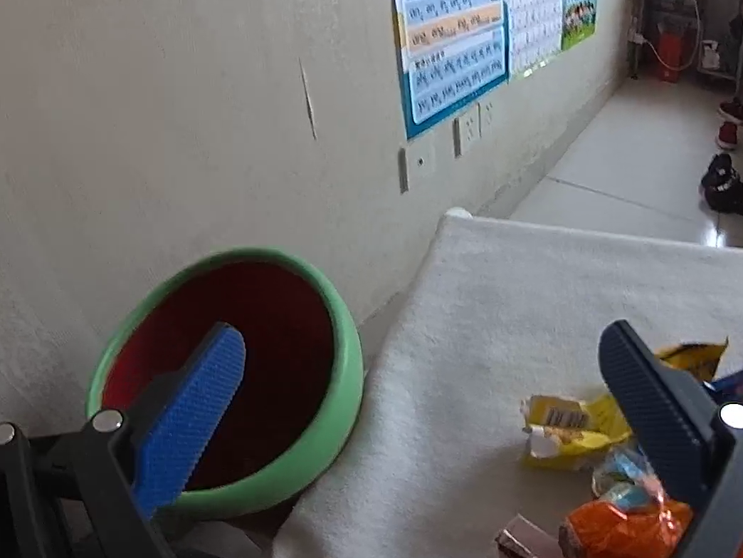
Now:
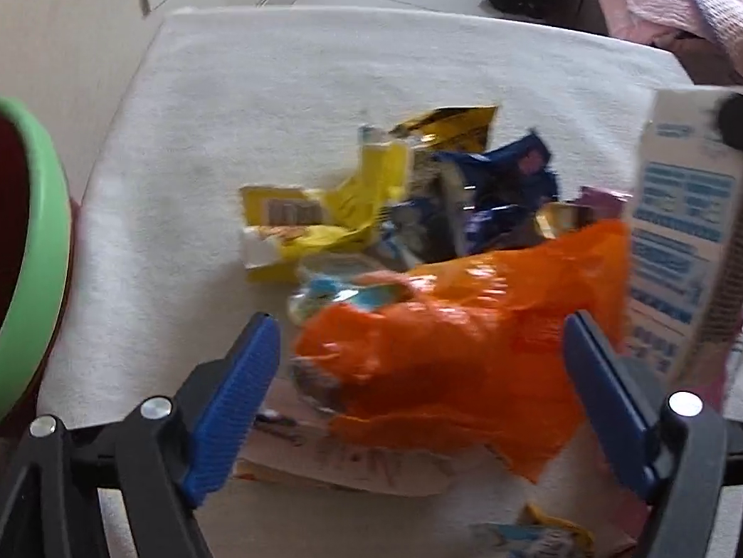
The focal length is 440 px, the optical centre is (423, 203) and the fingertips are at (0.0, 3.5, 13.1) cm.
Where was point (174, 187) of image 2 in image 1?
[457, 376]
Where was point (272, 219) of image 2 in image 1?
[550, 421]
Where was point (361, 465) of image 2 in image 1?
out of view
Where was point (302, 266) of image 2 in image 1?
[573, 460]
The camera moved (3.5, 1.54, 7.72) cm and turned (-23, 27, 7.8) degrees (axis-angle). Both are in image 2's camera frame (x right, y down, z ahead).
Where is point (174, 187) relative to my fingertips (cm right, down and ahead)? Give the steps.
Match in image 1: (457, 376)
Lens distortion: too large to triangulate
Estimated depth ≈ 23.0 cm
Right of the camera ≈ -14.8 cm
Down from the camera ≈ -1.0 cm
Offset = (right, down, depth) - fingertips = (-14.8, -1.0, 23.0) - (0.0, 3.5, 13.1) = (-14.8, -4.5, 9.9) cm
Between the fingers? no
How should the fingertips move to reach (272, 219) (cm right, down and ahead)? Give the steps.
Match in image 1: (550, 421)
Lens distortion: too large to triangulate
Estimated depth ≈ 20.1 cm
Right of the camera ≈ -7.2 cm
Down from the camera ≈ 0.8 cm
Offset = (right, down, depth) - fingertips = (-7.2, 0.8, 20.1) - (0.0, 3.5, 13.1) = (-7.2, -2.7, 7.0) cm
Between the fingers? no
